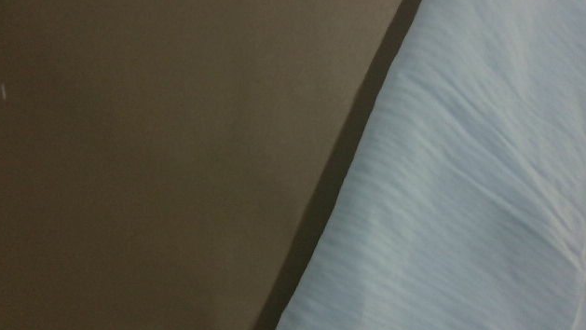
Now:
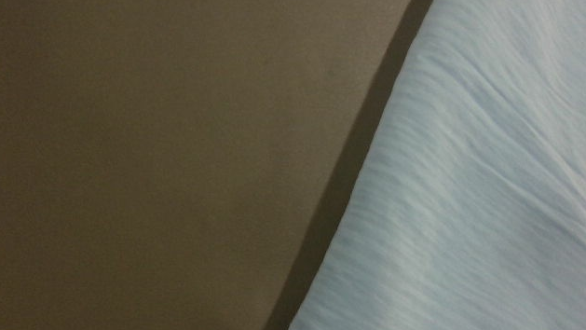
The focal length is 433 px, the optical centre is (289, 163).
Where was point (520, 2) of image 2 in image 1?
[493, 22]
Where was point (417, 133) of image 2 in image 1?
[397, 145]
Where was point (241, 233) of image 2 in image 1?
[241, 235]
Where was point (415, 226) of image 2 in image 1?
[394, 227]
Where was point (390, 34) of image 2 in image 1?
[373, 56]
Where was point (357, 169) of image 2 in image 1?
[342, 177]
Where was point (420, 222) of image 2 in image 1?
[399, 223]
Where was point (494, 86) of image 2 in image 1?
[467, 100]
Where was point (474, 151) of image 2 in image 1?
[448, 159]
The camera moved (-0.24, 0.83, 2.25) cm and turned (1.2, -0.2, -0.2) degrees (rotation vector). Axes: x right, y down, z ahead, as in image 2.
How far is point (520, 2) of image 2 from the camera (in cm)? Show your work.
Same point in image 1: (493, 22)
Lens distortion: small
Without the rotation = (493, 22) rotated by (-1.2, 0.2, 0.2) degrees = (494, 32)
Shift in y = 32 - 2 = 30 px
Pixels from centre = 32 - 163 = -131 px
Depth = (focal length * move down - pixels from centre * move ahead) / shift = (433 * 0.83 - (-131) * 2.25) / 30 = (359.39 - (-294.75)) / 30 = 654.14 / 30 = 21.8 cm
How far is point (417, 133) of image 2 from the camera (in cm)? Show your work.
Same point in image 1: (397, 145)
Lens distortion: small
Without the rotation = (397, 145) rotated by (-1.2, 0.2, 0.2) degrees = (399, 154)
Shift in y = 154 - 133 = 21 px
Pixels from centre = 154 - 163 = -9 px
Depth = (focal length * move down - pixels from centre * move ahead) / shift = (433 * 0.83 - (-9) * 2.25) / 21 = (359.39 - (-20.25)) / 21 = 379.64 / 21 = 18.1 cm
